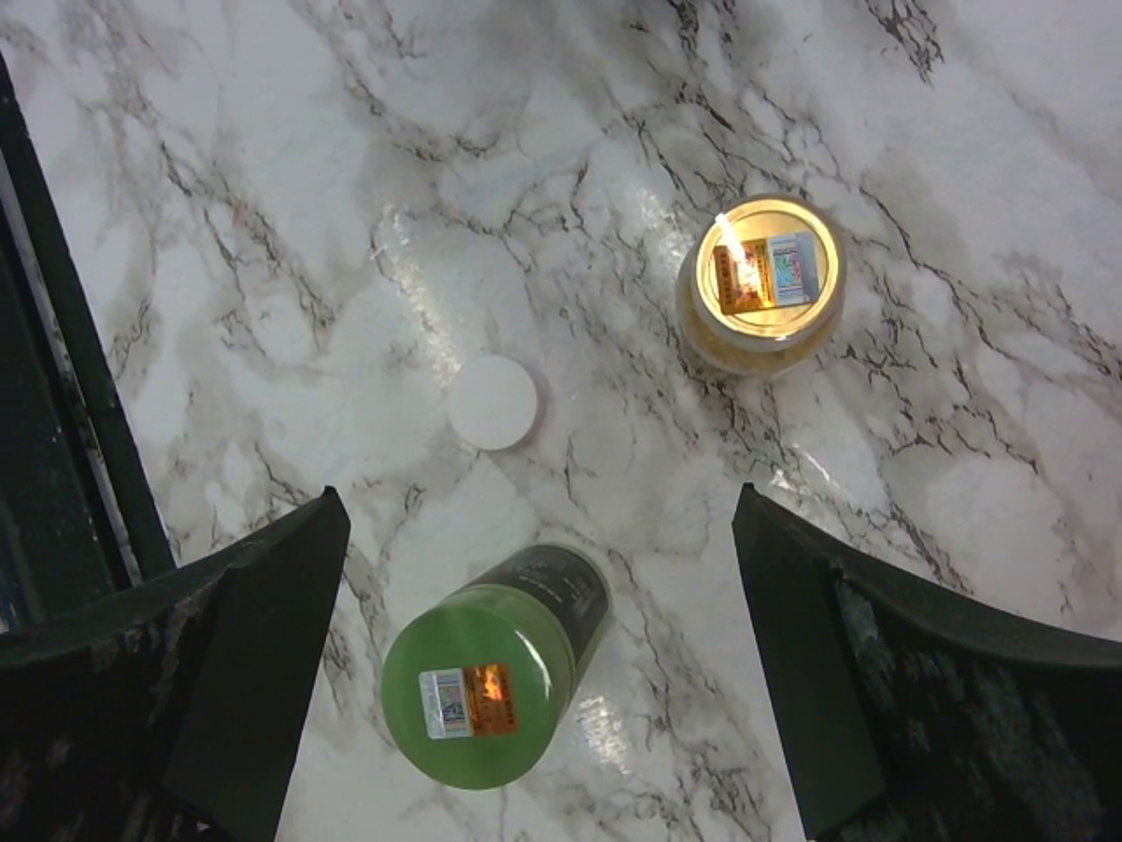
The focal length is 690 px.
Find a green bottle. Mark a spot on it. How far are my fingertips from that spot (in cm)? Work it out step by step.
Where the fingertips would meet: at (537, 516), depth ≈ 14.9 cm
Green bottle: at (481, 676), depth ≈ 17.9 cm
Forward = object depth - fingertip depth = 17.9 - 14.9 = 3.0 cm
Right of the fingertips ≈ -1.6 cm
Down from the fingertips ≈ 4.6 cm
Straight-line distance = √(forward² + right² + down²) = √(3.0² + (-1.6)² + 4.6²) = 5.7 cm
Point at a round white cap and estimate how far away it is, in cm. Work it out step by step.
Pixel: (493, 399)
Edges: (493, 356), (493, 449)
Size in pixels = 449 - 356 = 93 px
Real size ≈ 3.8 cm
Depth = focal length · real size / size in pixels = 690 · 3.8 / 93 = 28.2 cm
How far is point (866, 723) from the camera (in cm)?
8.6
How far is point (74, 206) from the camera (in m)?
0.333
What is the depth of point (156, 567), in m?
0.326
